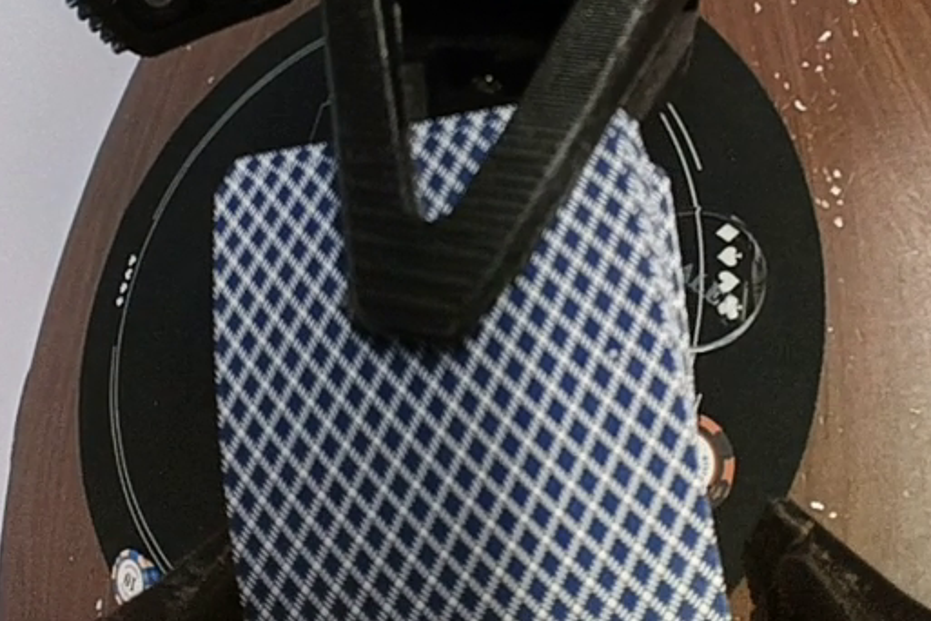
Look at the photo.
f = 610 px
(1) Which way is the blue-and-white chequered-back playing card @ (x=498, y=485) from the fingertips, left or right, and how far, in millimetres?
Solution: 3 millimeters left
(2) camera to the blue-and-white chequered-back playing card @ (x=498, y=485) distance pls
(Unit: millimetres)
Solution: 69 millimeters
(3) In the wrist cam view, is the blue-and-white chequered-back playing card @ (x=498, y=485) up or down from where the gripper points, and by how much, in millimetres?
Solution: 29 millimeters up
